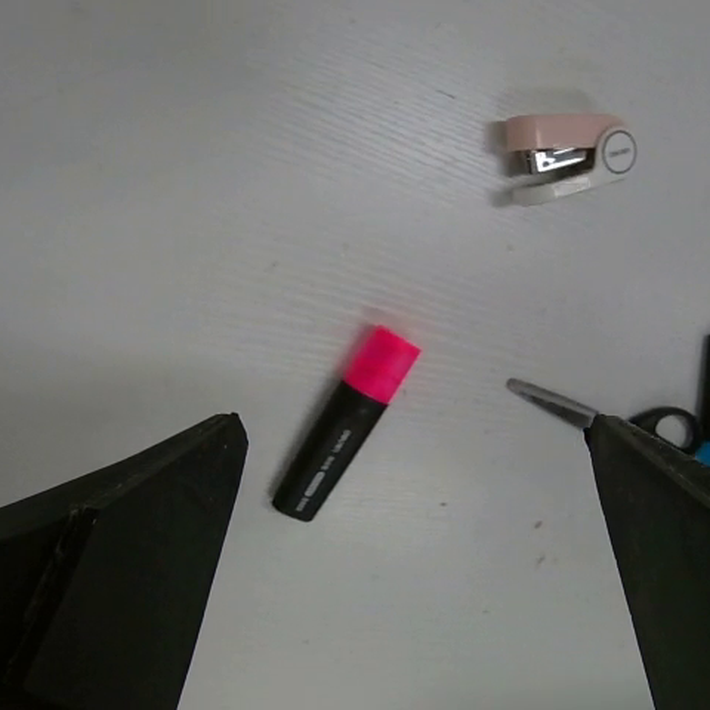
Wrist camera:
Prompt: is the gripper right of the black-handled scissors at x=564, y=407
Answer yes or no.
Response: no

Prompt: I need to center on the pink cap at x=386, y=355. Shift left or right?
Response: left

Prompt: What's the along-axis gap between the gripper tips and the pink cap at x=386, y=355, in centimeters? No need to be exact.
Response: approximately 10 cm

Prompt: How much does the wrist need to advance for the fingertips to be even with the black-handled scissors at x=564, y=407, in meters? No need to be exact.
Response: approximately 0.11 m

